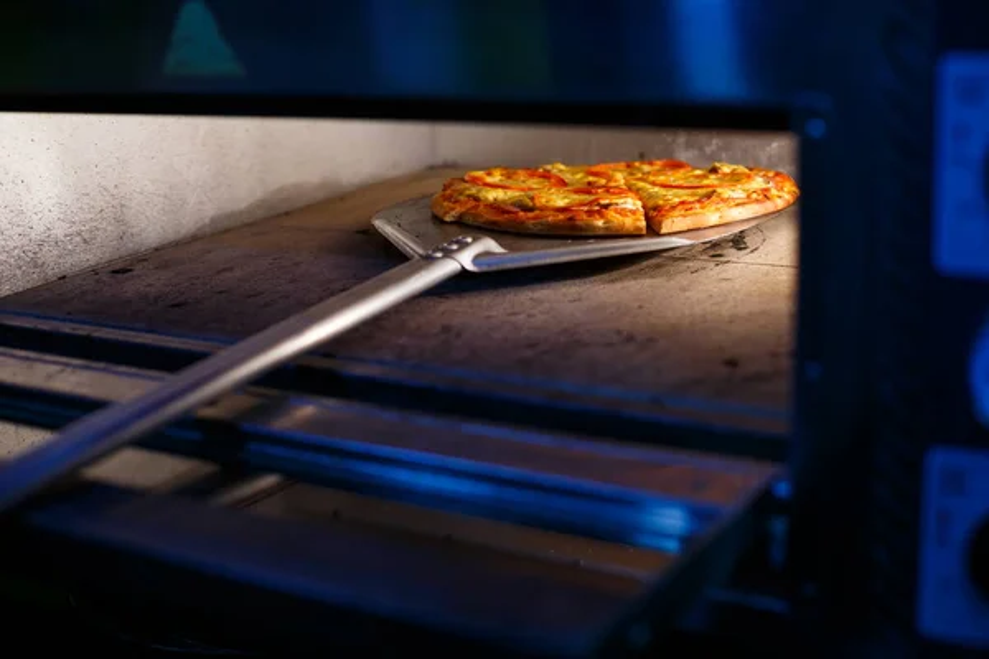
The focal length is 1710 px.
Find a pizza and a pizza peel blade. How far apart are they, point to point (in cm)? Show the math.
Pizza: pixel (614, 196), depth ≈ 144.3 cm
Pizza peel blade: pixel (526, 249), depth ≈ 131.3 cm
Gap in the image plane ≈ 9.1 cm
Depth gap = 144.3 − 131.3 = 13.0 cm
Distance = √(gap in the image plane² + depth gap²) = √(9.1² + 13.0²) = 15.9 cm
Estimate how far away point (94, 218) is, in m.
1.367
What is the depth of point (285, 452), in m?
1.023
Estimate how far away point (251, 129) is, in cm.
152.8
